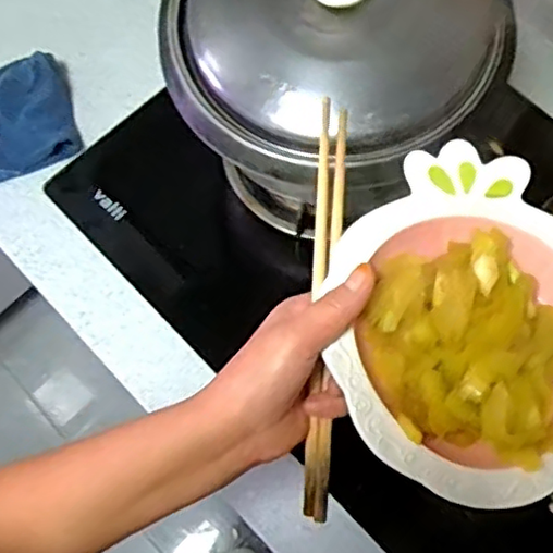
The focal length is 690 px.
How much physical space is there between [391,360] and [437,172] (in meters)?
0.12

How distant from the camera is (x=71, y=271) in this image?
2.265 ft

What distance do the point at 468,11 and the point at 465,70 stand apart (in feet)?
0.17

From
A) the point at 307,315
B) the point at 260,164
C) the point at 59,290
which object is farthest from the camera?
the point at 59,290

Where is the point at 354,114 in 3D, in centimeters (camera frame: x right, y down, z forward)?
(5.7, -11.8, 50.9)

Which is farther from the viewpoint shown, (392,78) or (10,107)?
(10,107)

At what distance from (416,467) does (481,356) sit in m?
0.07

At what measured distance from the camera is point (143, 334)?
2.218 feet

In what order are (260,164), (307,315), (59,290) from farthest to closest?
(59,290), (260,164), (307,315)

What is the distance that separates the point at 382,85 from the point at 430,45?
5.4cm

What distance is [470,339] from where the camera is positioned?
380 mm

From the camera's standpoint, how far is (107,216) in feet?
2.35

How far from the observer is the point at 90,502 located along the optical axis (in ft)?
1.19

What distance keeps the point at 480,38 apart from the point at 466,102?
5.6 cm

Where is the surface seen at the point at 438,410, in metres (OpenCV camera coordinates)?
(0.089, 0.074, 0.380)

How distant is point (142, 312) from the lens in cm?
68.3

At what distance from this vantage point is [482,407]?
1.229ft

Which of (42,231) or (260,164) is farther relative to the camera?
(42,231)

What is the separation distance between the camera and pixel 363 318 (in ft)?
1.31

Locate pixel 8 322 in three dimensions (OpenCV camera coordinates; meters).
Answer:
(-0.589, 0.102, 1.522)

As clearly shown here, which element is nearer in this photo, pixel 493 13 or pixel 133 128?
pixel 493 13

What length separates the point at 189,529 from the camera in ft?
4.39

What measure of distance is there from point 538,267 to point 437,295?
79 mm
